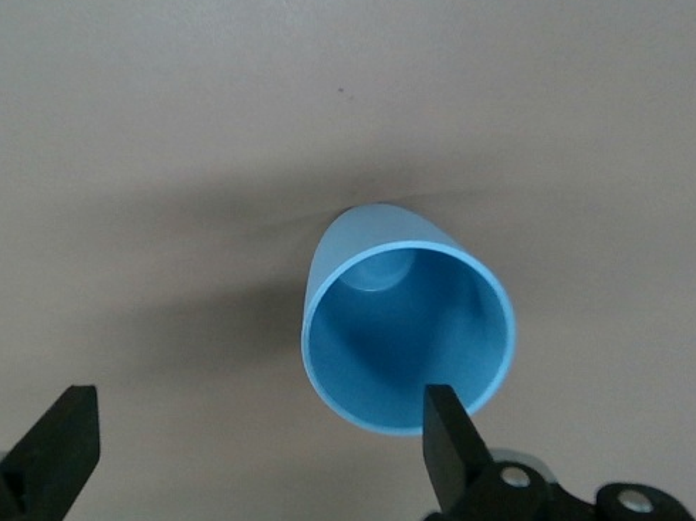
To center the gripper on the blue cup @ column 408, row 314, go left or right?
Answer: Right, as far as I can tell.
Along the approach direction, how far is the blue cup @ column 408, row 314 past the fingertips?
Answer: Roughly 0.115 m ahead of the tips.
